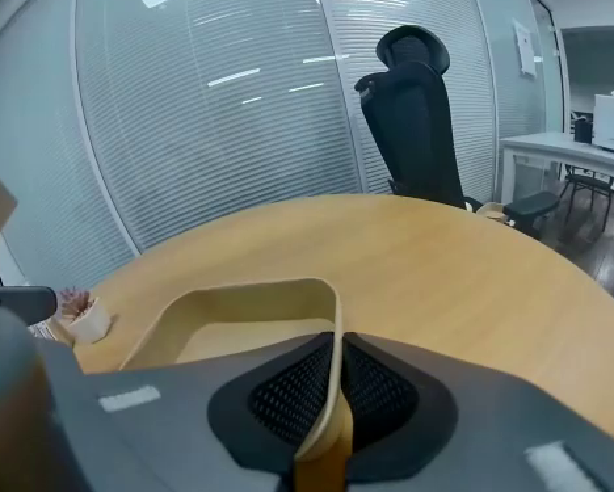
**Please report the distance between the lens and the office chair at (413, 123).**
37.0cm

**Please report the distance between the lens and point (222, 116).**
64.1cm

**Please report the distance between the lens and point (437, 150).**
34.7cm

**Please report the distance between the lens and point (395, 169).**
60.6cm

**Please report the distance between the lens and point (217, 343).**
15.8cm

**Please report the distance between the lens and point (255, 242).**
35.8cm

